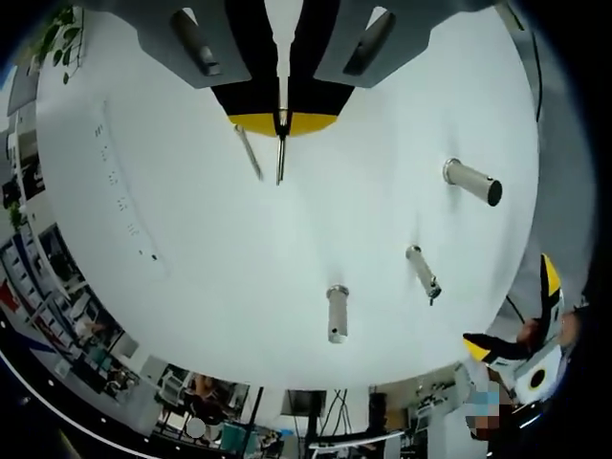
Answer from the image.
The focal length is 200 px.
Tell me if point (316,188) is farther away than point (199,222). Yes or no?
no

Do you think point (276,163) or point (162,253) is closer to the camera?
point (276,163)

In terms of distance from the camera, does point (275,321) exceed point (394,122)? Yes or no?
yes

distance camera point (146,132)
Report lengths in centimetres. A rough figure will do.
17

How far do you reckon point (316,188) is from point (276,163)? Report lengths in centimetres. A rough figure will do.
4

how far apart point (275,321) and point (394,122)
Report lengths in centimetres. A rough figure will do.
29

